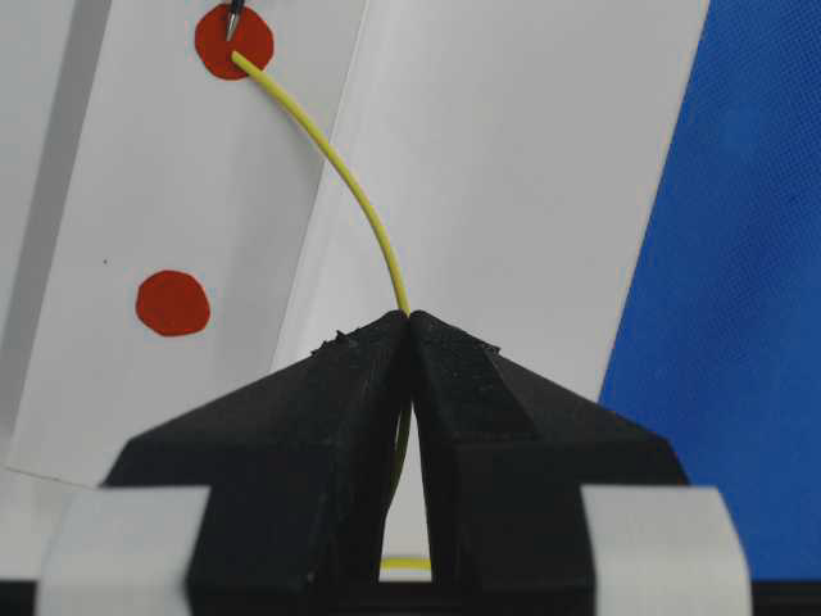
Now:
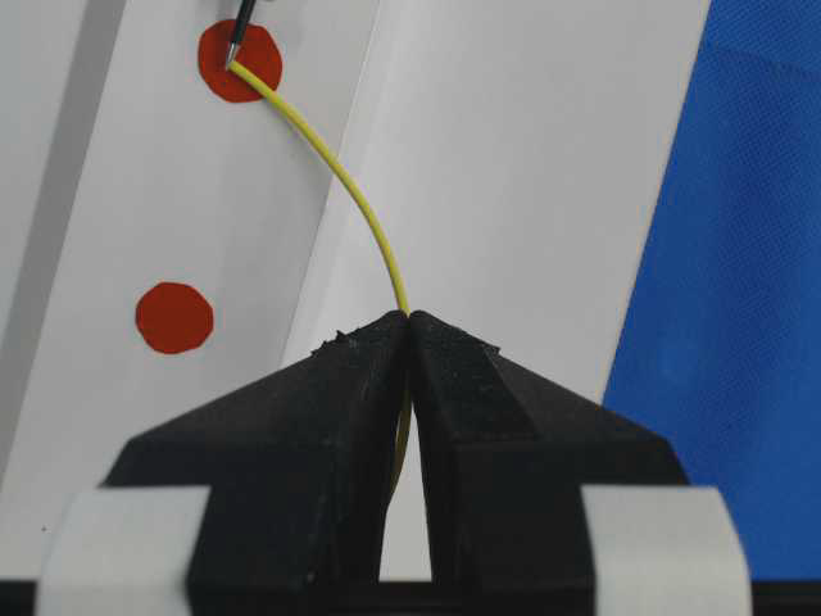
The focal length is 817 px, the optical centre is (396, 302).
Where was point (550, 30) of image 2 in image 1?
out of view
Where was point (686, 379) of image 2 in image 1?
[745, 149]
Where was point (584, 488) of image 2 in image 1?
on the gripper
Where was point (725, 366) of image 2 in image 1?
[784, 137]
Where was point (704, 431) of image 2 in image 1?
[763, 204]
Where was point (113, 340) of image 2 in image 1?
[172, 65]
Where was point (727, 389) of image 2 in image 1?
[787, 161]
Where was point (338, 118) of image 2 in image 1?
out of view
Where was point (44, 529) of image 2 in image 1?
[104, 262]
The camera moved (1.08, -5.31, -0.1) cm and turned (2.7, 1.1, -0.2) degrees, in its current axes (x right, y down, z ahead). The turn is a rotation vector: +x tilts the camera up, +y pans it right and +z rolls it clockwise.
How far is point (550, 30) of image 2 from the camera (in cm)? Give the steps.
Same point in image 1: out of view, so can't triangulate
Depth ~ 21.5 cm
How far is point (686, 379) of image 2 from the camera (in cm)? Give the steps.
Same point in image 1: (745, 149)
Lens distortion: small
Without the rotation = (745, 149) rotated by (-2.7, -1.1, 0.2) degrees = (724, 191)
Disparity in y = 191 - 379 = -188 px
Pixels from centre = 191 - 302 = -111 px
Depth = (focal length * move down - pixels from centre * move ahead) / disparity = (817 * (-5.31) - (-111) * (-0.1)) / (-188) = (-4338.27 - 11.1) / (-188) = -4349.37 / (-188) = 23.1 cm
